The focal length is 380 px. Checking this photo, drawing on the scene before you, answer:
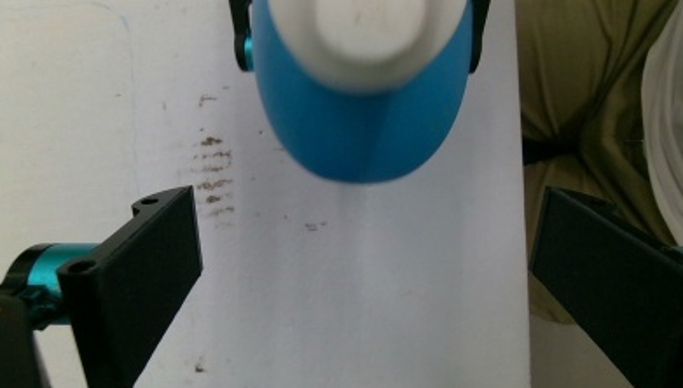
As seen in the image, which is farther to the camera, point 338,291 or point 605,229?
point 338,291

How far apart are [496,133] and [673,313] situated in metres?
0.24

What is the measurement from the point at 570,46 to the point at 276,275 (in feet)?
1.22

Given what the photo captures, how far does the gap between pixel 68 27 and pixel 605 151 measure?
50.6 cm

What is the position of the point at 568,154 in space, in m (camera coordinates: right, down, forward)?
(0.274, -0.047, 0.462)

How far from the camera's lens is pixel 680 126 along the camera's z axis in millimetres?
335

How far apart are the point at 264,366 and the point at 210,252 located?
0.326 feet

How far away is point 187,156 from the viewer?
11.68 inches

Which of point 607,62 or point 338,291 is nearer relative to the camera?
point 338,291

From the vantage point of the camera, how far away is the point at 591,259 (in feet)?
0.27

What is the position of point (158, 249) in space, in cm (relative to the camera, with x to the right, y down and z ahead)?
(-4.0, 1.2, 8.1)

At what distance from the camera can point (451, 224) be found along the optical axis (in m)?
0.29

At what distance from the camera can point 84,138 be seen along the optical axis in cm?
29.8

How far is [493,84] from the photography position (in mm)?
291

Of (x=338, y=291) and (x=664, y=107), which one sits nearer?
(x=338, y=291)

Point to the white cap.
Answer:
[358,27]

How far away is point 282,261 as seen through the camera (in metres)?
0.30

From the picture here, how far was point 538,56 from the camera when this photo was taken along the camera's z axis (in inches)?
16.06
